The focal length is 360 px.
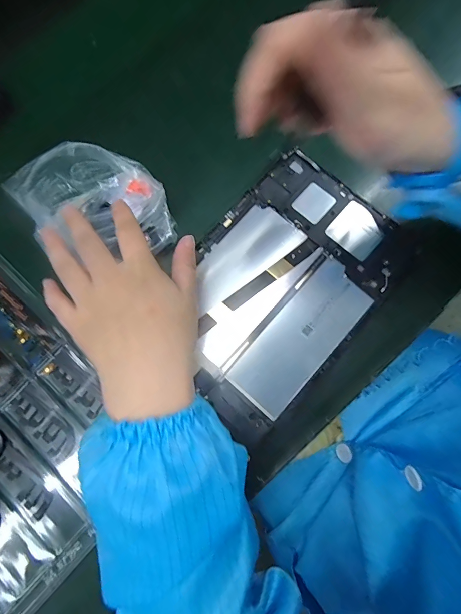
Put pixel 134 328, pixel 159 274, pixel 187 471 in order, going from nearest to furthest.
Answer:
pixel 187 471, pixel 134 328, pixel 159 274

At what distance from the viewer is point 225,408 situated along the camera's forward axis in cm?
28.4

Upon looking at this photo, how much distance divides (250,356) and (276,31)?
214mm

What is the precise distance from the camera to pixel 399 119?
0.532 ft

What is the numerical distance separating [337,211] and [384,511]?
269mm

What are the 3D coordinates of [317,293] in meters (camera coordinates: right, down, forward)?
(0.074, -0.012, 0.301)

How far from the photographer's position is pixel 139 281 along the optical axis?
0.742ft

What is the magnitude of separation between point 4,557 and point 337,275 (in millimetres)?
363

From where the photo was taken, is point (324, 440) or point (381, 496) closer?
point (381, 496)

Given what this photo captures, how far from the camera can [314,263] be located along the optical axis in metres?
0.30

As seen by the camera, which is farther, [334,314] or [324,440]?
[324,440]

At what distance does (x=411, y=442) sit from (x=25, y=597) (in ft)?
1.14

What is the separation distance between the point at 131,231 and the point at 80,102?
0.830ft

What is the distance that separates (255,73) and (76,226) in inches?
6.27

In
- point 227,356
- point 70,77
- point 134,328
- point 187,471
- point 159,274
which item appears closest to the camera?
point 187,471

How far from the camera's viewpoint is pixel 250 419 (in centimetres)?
27.9

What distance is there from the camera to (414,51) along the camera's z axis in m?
0.16

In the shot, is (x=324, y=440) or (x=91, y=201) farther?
(x=324, y=440)

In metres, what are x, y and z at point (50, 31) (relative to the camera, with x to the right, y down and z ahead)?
(-0.194, -0.297, 0.383)

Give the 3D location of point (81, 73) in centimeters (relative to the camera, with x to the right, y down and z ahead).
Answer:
(-16.6, -26.0, 39.6)

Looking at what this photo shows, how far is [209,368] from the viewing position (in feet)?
0.95

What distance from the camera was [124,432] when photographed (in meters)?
0.19

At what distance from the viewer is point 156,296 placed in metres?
0.22
